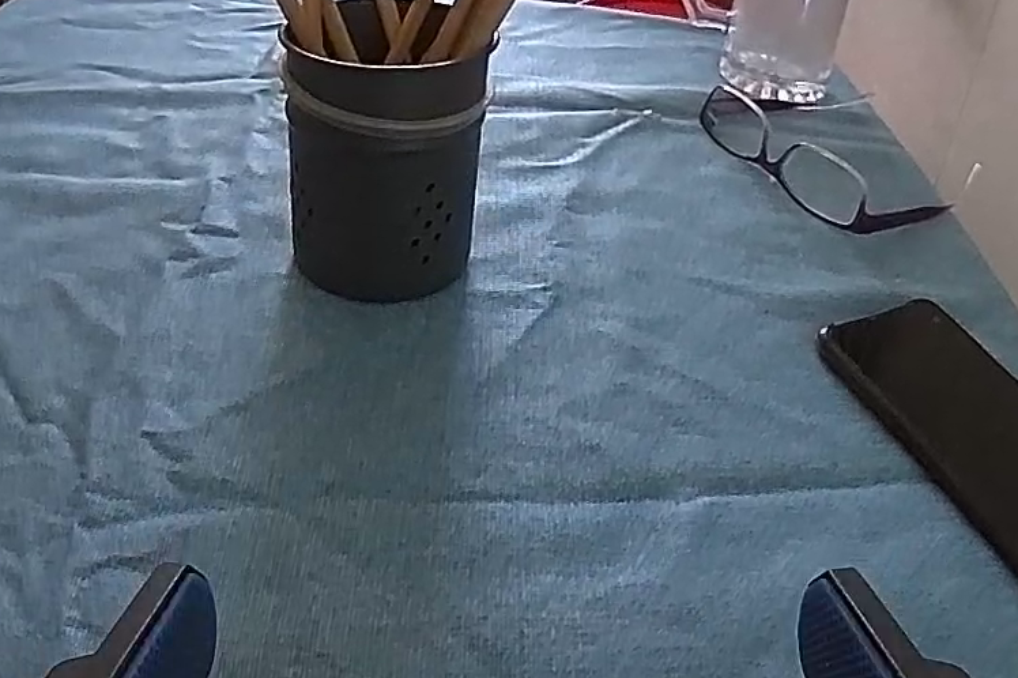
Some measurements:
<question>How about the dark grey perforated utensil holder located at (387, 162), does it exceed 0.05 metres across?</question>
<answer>Yes.</answer>
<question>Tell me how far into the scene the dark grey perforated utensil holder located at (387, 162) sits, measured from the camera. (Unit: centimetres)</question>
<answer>28.5 centimetres.</answer>
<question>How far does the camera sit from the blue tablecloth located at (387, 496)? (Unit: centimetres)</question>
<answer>25.5 centimetres.</answer>
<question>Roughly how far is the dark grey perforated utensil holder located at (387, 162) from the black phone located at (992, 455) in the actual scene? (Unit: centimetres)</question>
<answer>25.1 centimetres.</answer>
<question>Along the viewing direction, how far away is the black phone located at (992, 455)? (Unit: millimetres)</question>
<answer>279 millimetres.</answer>
